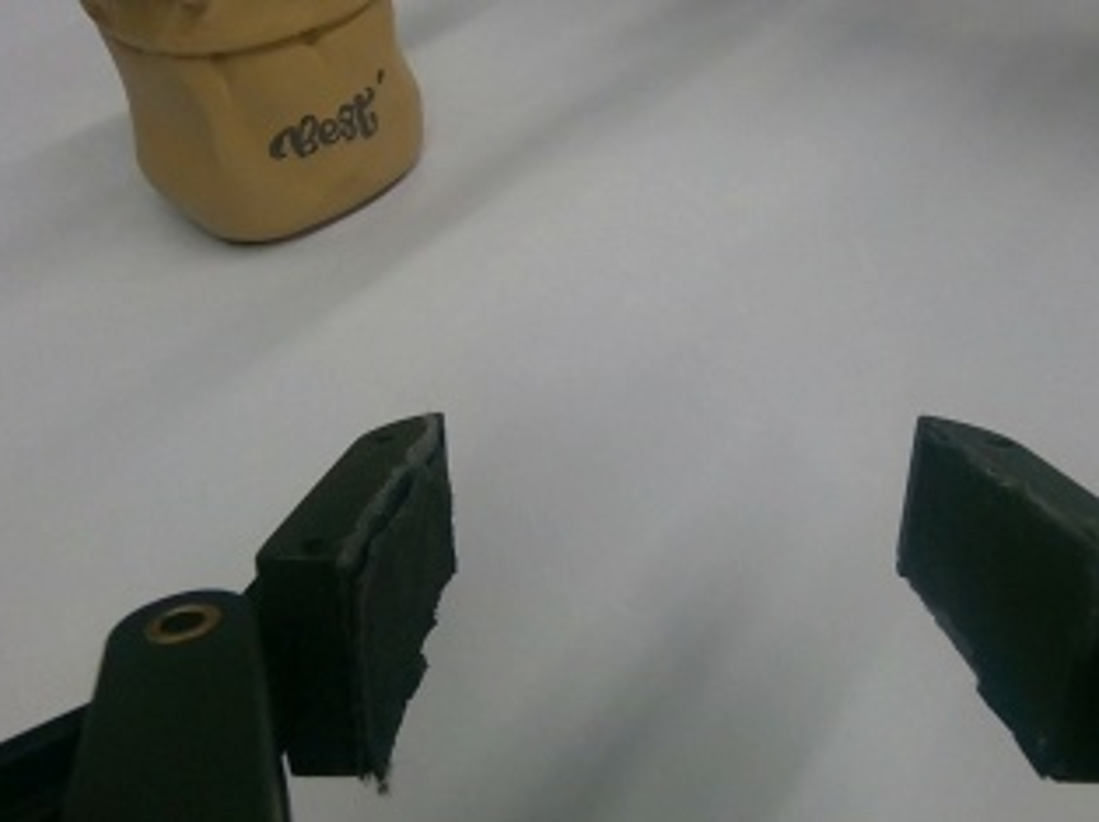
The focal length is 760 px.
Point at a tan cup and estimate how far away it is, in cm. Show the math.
Position in the image: (274, 99)
Edges: (134, 120), (421, 120)
Size in pixels = 421 − 134 = 287 px
Actual size ≈ 8.0 cm
Distance from the camera = focal length × actual size / size in pixels = 760 × 8.0 / 287 = 21.2 cm
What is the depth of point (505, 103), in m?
0.28
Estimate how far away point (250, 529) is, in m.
0.18
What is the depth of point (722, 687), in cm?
16.7
